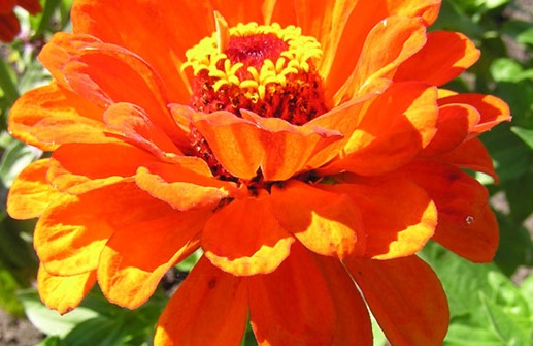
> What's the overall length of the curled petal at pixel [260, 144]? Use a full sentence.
From one end to the other, the curled petal at pixel [260, 144] is roughly 2.7 cm.
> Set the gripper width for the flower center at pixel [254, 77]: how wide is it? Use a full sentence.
Measured across, the flower center at pixel [254, 77] comes to 2.6 cm.
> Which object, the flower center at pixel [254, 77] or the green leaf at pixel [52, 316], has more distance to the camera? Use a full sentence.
In this photo, of the flower center at pixel [254, 77] and the green leaf at pixel [52, 316], the more distant one is the green leaf.
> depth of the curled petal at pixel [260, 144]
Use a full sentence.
In camera coordinates, the curled petal at pixel [260, 144] has a depth of 18.6 cm.
